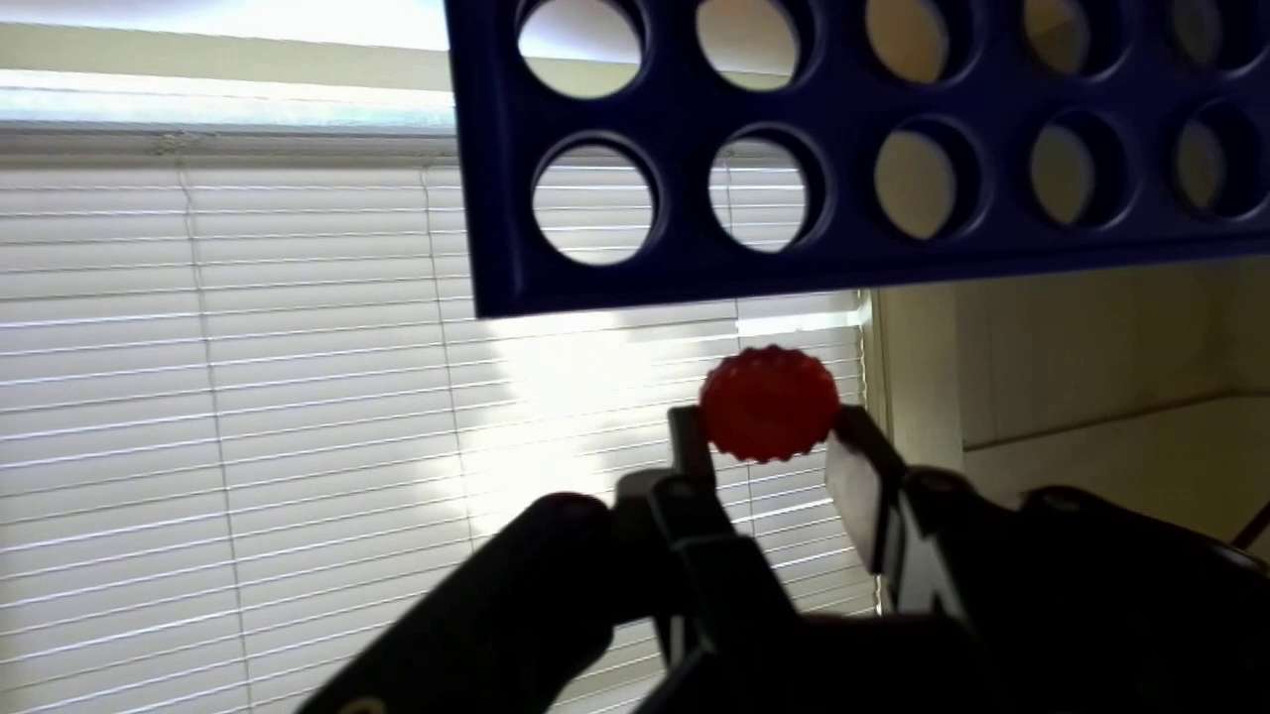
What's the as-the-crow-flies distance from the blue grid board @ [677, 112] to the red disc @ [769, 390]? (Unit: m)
About 0.061m, straight-line.
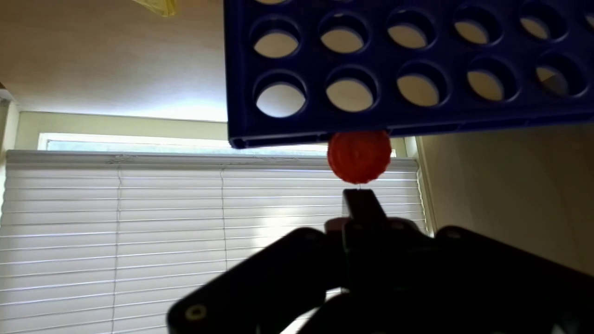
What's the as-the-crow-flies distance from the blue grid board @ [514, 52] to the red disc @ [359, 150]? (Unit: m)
About 0.092m, straight-line.
